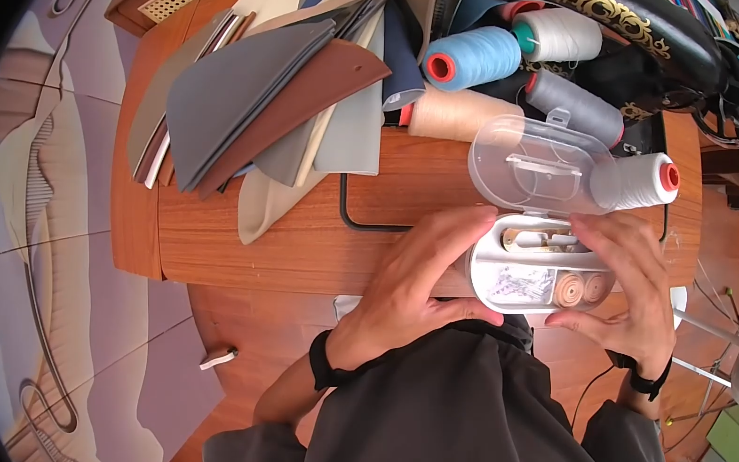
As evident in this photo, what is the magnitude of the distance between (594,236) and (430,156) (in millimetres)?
166

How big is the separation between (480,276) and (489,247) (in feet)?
0.077

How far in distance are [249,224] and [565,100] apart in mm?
334

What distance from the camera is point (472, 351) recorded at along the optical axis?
35.2 centimetres

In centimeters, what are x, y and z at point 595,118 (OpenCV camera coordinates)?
(21.3, -11.5, 19.9)

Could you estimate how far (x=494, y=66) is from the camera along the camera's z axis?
0.196 m

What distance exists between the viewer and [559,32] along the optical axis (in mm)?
188

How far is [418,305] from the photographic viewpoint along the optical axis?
19.3cm

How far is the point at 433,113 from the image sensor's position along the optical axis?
8.50 inches

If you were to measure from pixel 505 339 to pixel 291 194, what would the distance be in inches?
15.61

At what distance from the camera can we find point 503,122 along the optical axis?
216mm

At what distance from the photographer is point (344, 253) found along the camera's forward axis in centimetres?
27.8

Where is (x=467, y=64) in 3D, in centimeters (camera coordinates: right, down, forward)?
(6.8, -12.4, 17.9)

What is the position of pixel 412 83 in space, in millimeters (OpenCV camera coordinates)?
(29, -108, 190)

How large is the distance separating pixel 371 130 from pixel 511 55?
5.86 inches

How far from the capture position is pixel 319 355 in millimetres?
264

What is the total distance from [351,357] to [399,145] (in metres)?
0.205

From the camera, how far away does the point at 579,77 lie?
0.234 metres
